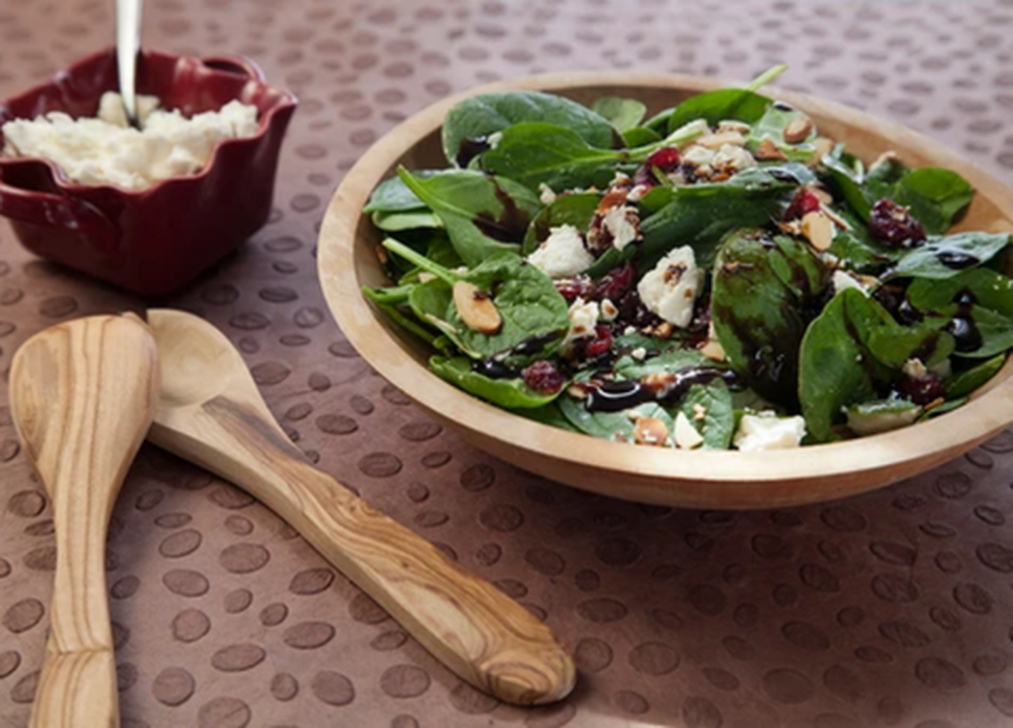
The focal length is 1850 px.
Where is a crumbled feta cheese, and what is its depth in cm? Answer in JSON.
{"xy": [672, 288], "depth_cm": 64.1}
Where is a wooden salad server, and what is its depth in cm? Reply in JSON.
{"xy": [342, 522], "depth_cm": 63.0}
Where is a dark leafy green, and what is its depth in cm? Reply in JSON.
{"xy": [765, 307], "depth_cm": 62.3}
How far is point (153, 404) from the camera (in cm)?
66.7
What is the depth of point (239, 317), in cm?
75.1
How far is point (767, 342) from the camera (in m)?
0.626
